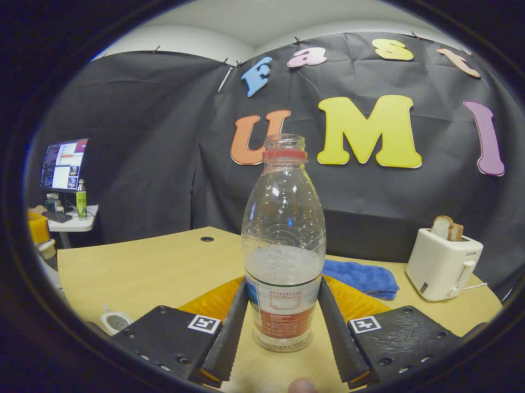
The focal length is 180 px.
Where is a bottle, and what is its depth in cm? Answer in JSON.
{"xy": [283, 232], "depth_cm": 11.0}
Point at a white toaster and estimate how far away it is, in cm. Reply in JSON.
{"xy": [429, 262], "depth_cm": 30.0}
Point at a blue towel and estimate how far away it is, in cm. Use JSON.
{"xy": [370, 279], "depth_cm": 35.0}
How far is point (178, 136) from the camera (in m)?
0.840
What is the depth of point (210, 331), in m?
0.063
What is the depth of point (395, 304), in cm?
26.8
